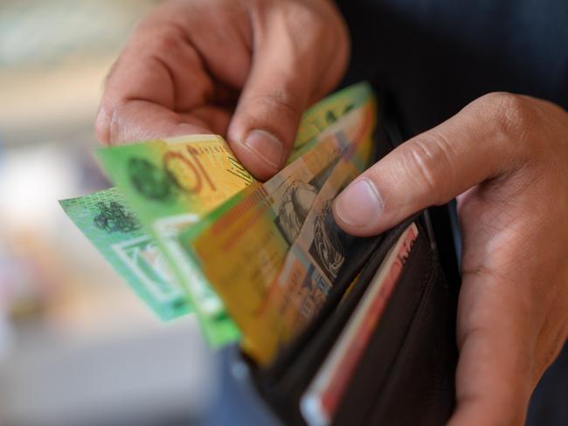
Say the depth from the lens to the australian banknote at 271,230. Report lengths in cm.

roughly 35 centimeters

